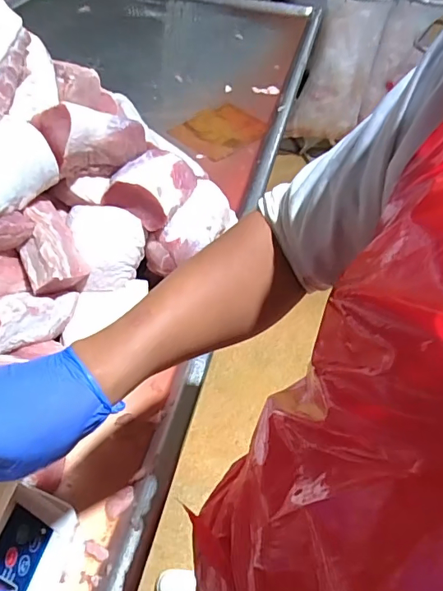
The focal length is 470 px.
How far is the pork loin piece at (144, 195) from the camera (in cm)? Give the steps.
Edge pixels: (174, 153), (133, 214)
Real size ≈ 12.1 cm
Apparent size = √((174 − 133)² + (214 − 153)²) = 73 px
Distance from the camera = focal length × real size / apparent size = 470 × 12.1 / 73 = 77.9 cm
